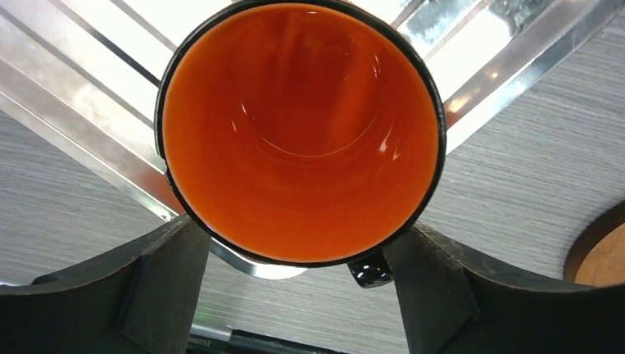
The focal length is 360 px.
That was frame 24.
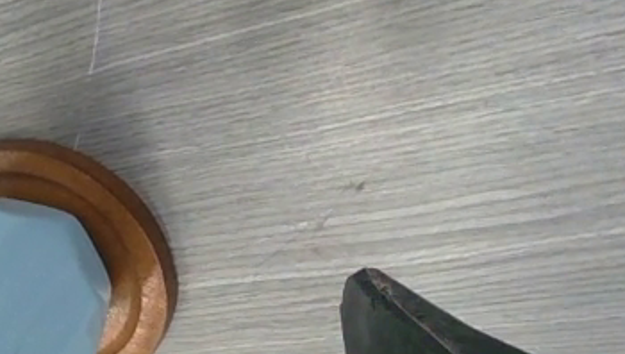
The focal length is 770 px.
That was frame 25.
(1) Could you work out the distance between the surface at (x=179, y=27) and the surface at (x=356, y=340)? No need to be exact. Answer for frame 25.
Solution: 0.15 m
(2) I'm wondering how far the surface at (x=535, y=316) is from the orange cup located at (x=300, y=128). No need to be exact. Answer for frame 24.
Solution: 0.14 m
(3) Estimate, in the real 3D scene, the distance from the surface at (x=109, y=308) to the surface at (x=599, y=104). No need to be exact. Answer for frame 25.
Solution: 0.18 m
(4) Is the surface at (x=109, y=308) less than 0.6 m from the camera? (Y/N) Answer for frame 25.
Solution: Y
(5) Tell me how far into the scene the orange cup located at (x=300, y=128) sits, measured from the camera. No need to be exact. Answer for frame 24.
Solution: 0.19 m
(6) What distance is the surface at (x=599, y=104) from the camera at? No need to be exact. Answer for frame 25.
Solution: 0.24 m
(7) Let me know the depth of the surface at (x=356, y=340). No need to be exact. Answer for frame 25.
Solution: 0.14 m
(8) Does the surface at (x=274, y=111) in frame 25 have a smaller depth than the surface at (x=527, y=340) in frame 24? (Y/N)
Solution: N
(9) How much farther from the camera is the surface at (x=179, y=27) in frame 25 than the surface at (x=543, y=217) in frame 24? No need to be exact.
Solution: 0.04 m
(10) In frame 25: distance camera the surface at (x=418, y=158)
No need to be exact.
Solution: 0.26 m
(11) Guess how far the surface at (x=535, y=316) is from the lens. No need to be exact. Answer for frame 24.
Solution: 0.06 m
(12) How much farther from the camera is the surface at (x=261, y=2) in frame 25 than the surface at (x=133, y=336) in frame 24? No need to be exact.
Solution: 0.16 m
